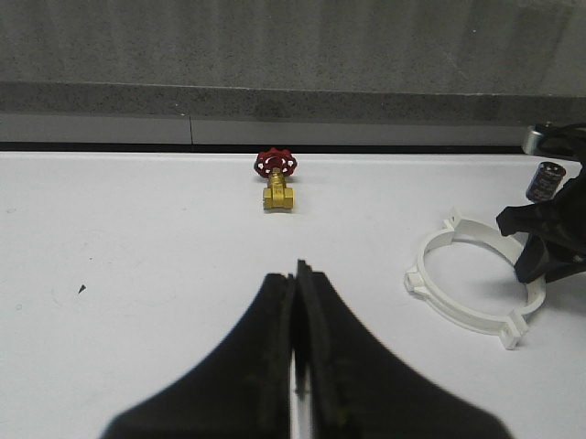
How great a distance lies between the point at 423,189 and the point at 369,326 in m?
0.225

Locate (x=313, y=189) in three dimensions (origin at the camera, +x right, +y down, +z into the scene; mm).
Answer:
(25, -12, 554)

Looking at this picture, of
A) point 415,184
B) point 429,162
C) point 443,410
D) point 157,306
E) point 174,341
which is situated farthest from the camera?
point 429,162

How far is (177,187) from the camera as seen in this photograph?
1.775 ft

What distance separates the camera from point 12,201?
50.2 cm

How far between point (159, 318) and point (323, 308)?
0.331 metres

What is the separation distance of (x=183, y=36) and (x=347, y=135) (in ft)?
0.935

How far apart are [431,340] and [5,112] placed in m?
0.543

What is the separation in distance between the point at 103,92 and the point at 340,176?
0.996ft

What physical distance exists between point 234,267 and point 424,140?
1.100 ft

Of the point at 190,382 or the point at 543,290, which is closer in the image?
the point at 190,382

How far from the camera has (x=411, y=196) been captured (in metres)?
0.553

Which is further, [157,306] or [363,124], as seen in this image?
[363,124]

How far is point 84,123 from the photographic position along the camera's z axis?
0.568 meters

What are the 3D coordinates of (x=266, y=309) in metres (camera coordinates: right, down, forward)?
(-0.006, 0.025, 0.101)

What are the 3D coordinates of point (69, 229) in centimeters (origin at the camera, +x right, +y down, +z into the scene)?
(-23.6, 3.1, 47.4)

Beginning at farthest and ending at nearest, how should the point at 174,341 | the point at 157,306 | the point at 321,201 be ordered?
the point at 321,201 → the point at 157,306 → the point at 174,341

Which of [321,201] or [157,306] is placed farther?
[321,201]

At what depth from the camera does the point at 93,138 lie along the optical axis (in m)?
0.584

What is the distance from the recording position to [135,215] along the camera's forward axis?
0.497 meters

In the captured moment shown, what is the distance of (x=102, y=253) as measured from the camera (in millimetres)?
450

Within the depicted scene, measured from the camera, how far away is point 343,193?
1.807ft

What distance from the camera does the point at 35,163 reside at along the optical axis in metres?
0.560
